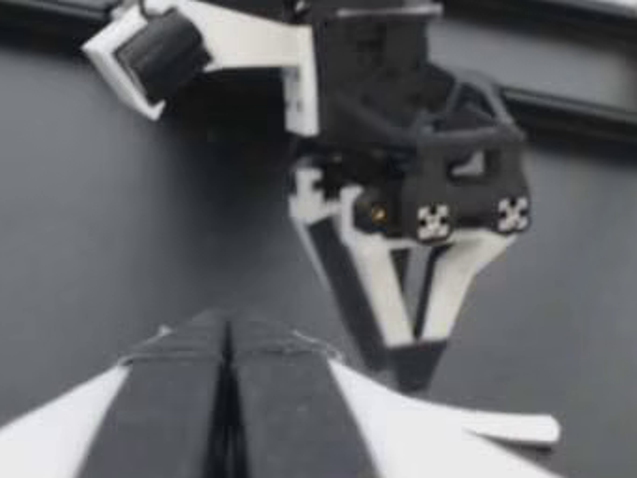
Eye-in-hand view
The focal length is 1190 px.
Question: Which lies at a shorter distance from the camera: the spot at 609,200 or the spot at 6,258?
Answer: The spot at 6,258.

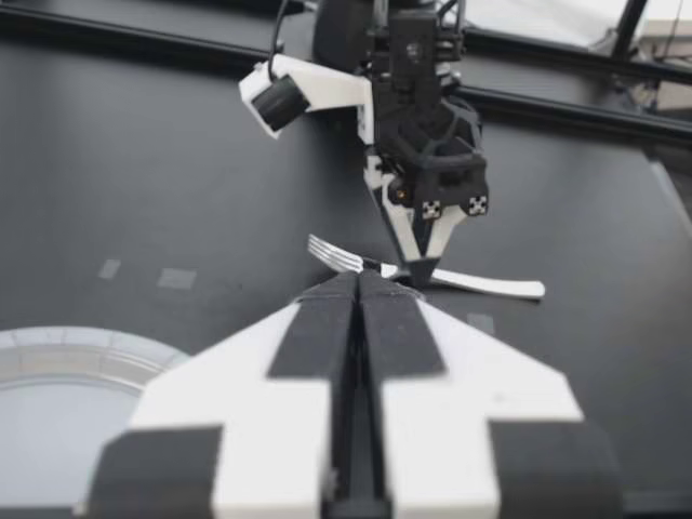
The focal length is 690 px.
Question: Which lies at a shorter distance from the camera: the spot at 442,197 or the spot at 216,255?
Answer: The spot at 442,197.

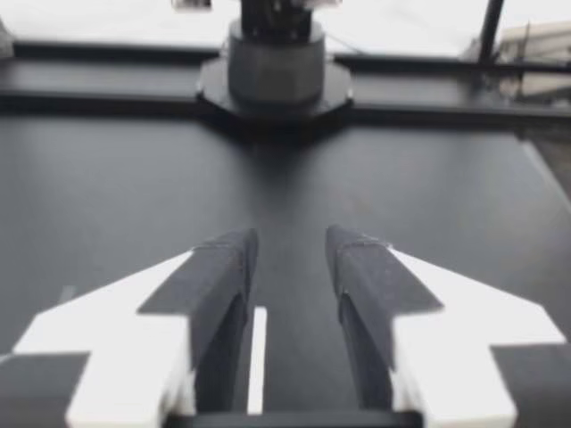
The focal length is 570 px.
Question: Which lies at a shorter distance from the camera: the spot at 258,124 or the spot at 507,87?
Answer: The spot at 258,124.

